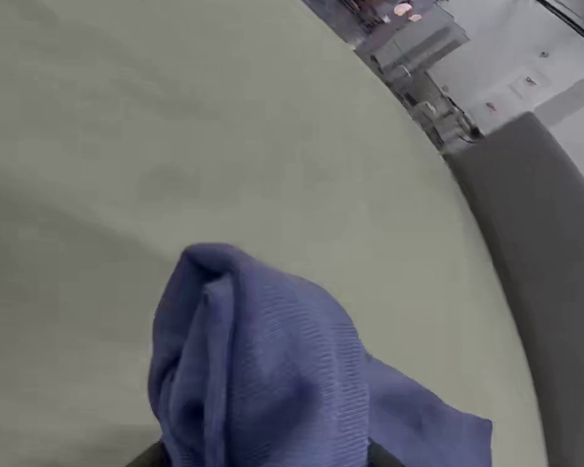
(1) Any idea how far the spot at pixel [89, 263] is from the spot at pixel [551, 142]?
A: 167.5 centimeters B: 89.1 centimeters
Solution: A
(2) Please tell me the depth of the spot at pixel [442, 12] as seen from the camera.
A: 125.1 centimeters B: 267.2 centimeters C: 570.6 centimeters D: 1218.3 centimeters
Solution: C
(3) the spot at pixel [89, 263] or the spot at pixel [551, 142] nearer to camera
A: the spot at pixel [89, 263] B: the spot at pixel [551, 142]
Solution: A
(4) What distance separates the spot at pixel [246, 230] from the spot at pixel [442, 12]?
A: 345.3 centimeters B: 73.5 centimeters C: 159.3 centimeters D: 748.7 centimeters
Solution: D
